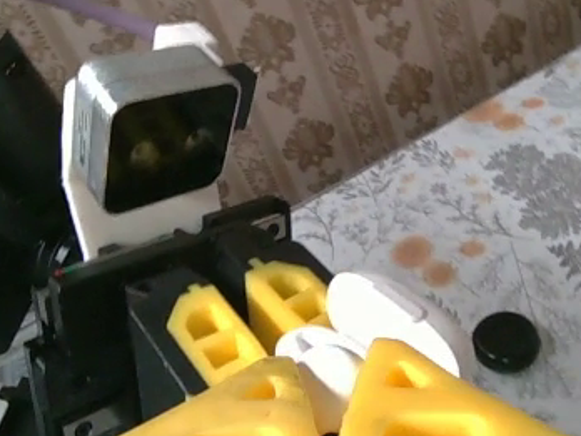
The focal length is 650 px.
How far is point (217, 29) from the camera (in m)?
0.681
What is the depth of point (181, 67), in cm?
18.5
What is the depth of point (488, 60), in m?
0.832
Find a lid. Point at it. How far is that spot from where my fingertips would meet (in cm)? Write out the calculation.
Where the fingertips would meet: at (325, 388), depth ≈ 9.3 cm
Lid: at (369, 306), depth ≈ 16.8 cm
Ahead = object depth - fingertip depth = 16.8 - 9.3 = 7.5 cm
Right of the fingertips ≈ 1.2 cm
Down from the fingertips ≈ 0.7 cm
Distance = √(ahead² + right² + down²) = √(7.5² + 1.2² + 0.7²) = 7.6 cm
